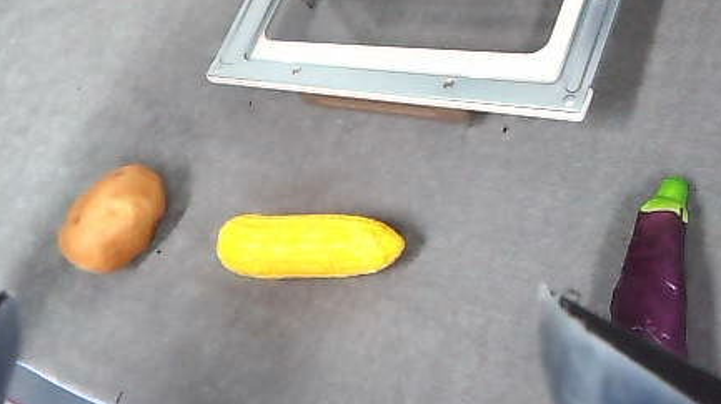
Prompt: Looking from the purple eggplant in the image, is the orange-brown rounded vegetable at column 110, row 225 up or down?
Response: Up

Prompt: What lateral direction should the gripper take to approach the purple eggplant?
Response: Right

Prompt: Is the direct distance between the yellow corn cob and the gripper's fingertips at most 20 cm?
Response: No

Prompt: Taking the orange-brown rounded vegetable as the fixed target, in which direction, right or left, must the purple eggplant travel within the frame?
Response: Left

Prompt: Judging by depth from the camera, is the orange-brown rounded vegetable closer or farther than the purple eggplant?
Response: Farther

